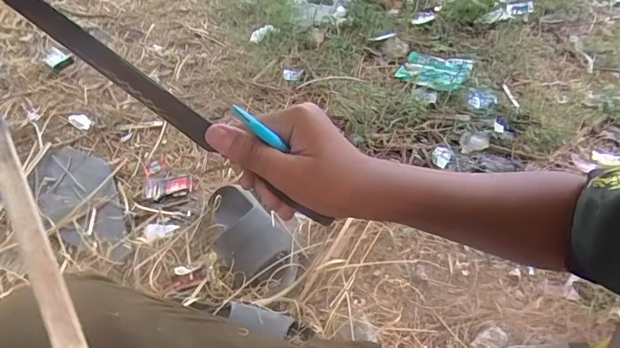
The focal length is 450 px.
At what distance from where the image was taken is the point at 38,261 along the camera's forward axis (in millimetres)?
293

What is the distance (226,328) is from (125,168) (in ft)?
2.464

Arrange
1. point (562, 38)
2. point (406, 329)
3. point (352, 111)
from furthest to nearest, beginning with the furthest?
point (562, 38) > point (352, 111) > point (406, 329)

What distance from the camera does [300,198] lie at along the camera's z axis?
32.9cm

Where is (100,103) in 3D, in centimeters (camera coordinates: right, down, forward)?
(-53.3, -18.0, 113.5)

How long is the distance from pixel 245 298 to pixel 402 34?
32.20 inches

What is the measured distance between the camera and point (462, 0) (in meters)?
1.261

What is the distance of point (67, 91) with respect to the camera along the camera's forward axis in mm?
1176

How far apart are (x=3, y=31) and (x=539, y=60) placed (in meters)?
1.530

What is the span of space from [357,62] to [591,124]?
550 millimetres

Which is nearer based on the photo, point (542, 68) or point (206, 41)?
point (542, 68)

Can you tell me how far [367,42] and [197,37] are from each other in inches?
19.21

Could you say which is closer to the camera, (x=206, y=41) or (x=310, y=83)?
(x=310, y=83)

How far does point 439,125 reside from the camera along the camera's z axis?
99.6 centimetres

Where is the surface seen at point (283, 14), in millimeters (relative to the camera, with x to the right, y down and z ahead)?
(-75, -444, 1243)

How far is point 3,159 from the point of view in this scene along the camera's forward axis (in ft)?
1.084

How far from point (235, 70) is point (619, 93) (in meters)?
0.923

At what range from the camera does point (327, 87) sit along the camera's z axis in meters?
1.047

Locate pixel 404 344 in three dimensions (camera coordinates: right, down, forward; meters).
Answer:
(0.152, 0.273, 0.716)

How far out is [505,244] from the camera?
1.253 feet

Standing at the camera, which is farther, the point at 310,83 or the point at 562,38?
the point at 562,38

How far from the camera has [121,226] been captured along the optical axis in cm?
88.7

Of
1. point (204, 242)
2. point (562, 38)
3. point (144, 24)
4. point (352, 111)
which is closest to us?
point (204, 242)
